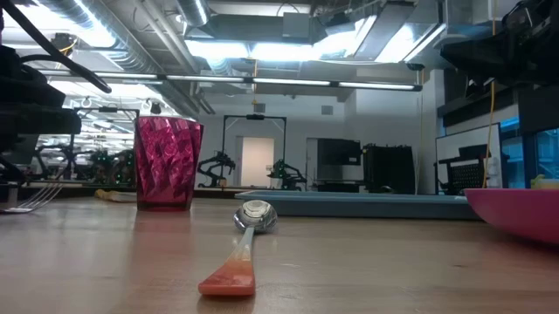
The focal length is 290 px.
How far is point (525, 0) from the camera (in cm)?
37.6
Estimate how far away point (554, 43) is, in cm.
30.3
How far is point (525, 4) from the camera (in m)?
0.38
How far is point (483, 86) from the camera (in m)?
0.45
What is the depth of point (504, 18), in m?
0.42
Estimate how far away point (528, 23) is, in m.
0.38
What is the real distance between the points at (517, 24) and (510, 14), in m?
0.02
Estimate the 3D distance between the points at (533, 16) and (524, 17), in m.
0.01
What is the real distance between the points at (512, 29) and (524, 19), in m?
0.06
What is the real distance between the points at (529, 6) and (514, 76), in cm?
9.0
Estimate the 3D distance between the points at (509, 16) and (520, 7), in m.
0.02
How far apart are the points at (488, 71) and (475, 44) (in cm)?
4.8
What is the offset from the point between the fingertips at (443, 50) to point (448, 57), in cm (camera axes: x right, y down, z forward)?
0.8, 1.0, 0.0
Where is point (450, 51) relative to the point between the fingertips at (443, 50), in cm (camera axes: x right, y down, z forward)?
0.4, 0.6, -1.0
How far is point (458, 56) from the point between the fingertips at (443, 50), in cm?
2.2
